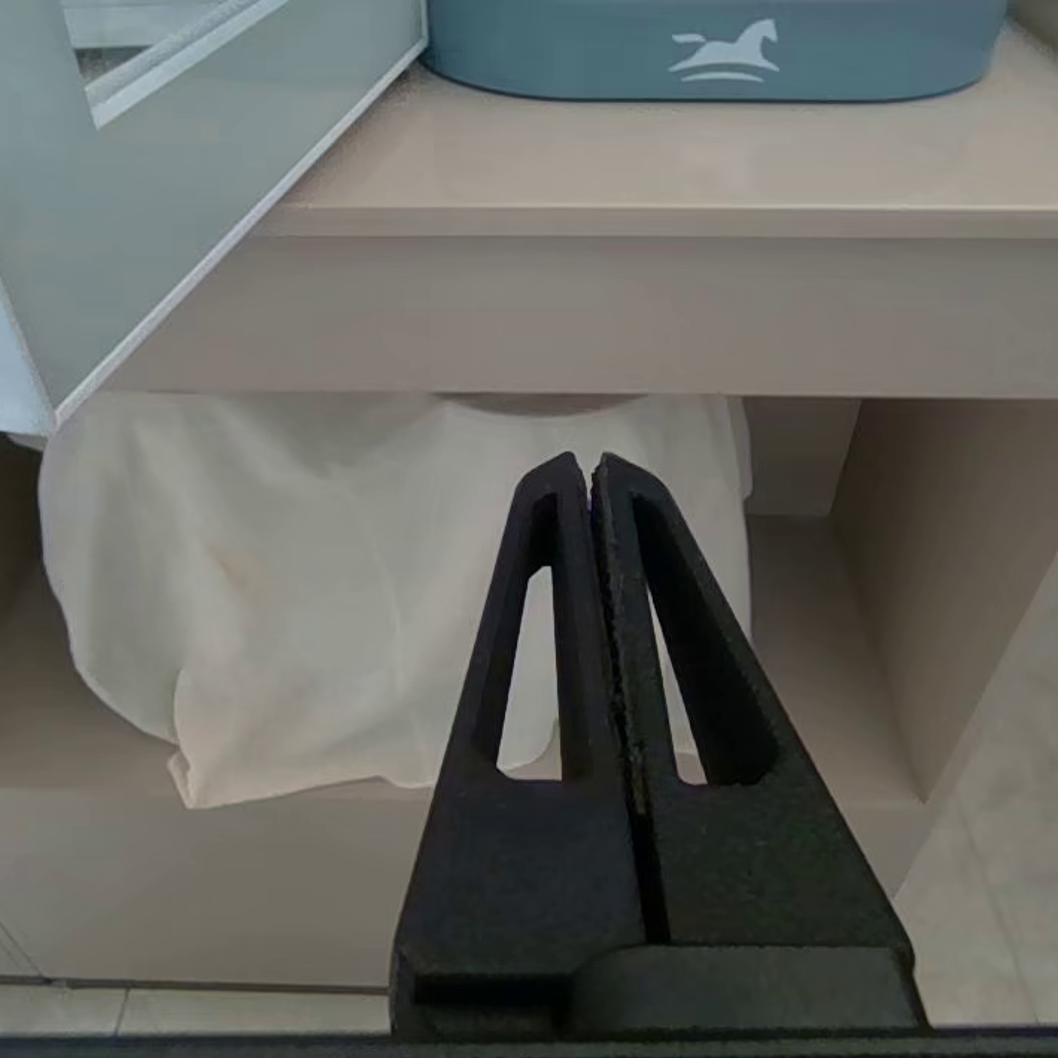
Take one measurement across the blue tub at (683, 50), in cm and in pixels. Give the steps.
Actual size ≈ 30.3 cm
Opposite edges: (429, 50), (993, 50)
Size in pixels = 993 − 429 = 564 px
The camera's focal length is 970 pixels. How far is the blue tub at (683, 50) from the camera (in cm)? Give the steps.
Depth = focal length × actual size ÷ size in pixels = 970 × 30.3 ÷ 564 = 52.1 cm
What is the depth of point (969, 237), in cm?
42.5
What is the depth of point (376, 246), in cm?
43.6
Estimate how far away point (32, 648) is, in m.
0.87
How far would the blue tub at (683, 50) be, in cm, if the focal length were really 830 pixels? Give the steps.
Depth = focal length × actual size ÷ size in pixels = 830 × 30.3 ÷ 564 = 44.6 cm
